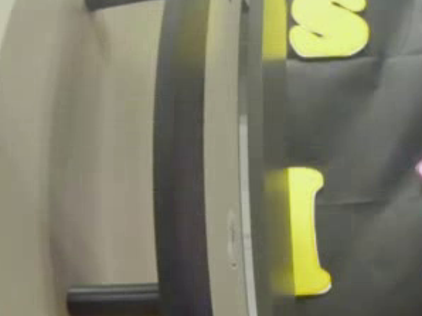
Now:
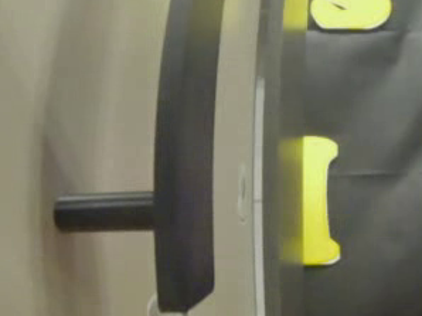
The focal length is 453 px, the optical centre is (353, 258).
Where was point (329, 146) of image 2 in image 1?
[314, 177]
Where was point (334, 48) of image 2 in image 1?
[315, 77]
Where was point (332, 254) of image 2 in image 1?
[323, 283]
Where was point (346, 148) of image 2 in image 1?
[331, 177]
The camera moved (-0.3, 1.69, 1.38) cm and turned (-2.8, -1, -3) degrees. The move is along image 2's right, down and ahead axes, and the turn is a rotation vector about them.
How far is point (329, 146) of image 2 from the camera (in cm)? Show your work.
In image 1: (314, 177)
Lens distortion: too large to triangulate
Depth: about 96.0 cm
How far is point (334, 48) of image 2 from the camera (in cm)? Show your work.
In image 1: (315, 77)
Lens distortion: too large to triangulate
Depth: about 94.6 cm
